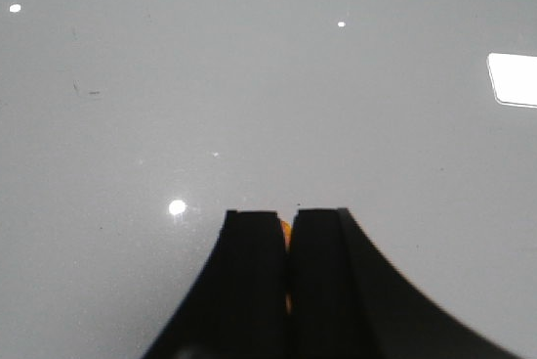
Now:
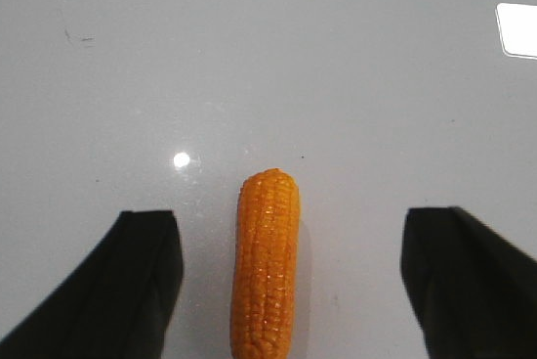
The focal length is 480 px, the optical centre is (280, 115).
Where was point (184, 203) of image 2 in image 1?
[184, 250]
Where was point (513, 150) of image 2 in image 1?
[508, 196]
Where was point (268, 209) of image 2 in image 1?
hidden
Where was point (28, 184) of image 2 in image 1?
[33, 232]
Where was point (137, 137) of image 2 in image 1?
[140, 185]
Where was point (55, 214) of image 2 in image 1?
[57, 262]
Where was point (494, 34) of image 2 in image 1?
[486, 82]
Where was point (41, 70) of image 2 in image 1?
[50, 121]
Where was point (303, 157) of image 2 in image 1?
[301, 204]
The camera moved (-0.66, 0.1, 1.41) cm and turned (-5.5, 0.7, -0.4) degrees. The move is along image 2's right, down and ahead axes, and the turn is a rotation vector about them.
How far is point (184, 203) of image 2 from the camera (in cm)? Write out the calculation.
In image 1: (184, 250)
Lens distortion: small
Without the rotation = (184, 250) rotated by (5.5, -0.7, 0.4) degrees = (179, 201)
Disparity in x = 179 - 184 = -5 px, too small to triangulate
Depth by eye ≈ 36.9 cm
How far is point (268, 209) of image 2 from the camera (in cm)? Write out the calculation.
In image 1: hidden, so can't triangulate
Depth by eye ≈ 31.8 cm
